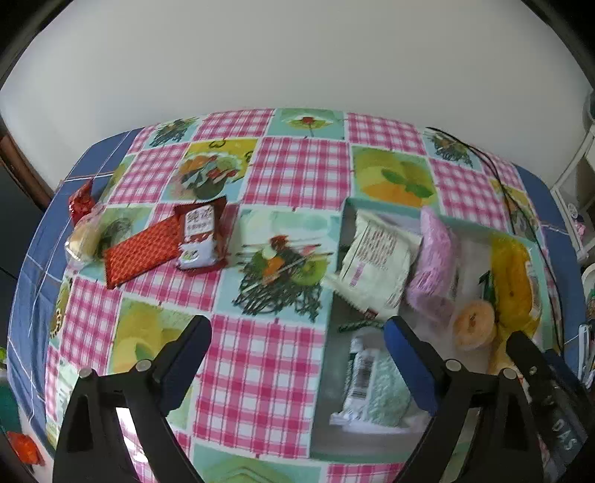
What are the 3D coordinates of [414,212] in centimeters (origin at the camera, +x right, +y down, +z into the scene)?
(12.0, -4.4, 20.9)

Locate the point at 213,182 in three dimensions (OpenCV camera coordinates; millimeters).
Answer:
(-105, -92, 265)

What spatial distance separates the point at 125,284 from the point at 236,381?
0.557ft

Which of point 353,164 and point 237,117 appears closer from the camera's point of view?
point 353,164

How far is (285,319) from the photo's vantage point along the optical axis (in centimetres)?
19.4

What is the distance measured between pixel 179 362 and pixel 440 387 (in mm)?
98

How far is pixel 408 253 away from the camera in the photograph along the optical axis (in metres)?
0.168

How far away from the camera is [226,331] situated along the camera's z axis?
190 mm

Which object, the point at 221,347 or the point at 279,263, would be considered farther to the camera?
the point at 279,263

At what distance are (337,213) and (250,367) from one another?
0.175 metres

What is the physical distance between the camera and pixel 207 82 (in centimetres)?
30.6

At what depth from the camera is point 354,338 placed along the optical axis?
0.587 feet

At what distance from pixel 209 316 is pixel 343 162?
234 mm

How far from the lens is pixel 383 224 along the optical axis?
0.185 metres

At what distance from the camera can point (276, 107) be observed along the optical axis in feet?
1.115

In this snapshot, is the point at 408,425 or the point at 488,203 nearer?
the point at 408,425

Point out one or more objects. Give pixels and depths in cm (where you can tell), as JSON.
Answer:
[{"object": "clear-wrapped bun", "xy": [82, 242]}, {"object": "small red wrapper", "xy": [80, 201]}, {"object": "dark red pack", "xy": [201, 234], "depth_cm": 20.7}, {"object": "red patterned pack", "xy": [143, 253], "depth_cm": 21.8}, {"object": "teal-rimmed white box", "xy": [348, 208], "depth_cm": 21.5}, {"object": "cream pack", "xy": [376, 264], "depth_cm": 16.6}]

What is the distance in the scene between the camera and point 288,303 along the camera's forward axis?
200 mm
